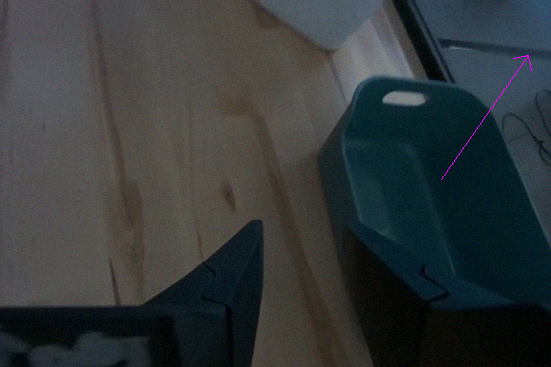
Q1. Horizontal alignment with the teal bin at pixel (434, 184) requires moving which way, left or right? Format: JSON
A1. {"answer": "right"}

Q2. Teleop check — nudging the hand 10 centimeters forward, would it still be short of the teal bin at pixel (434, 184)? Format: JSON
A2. {"answer": true}

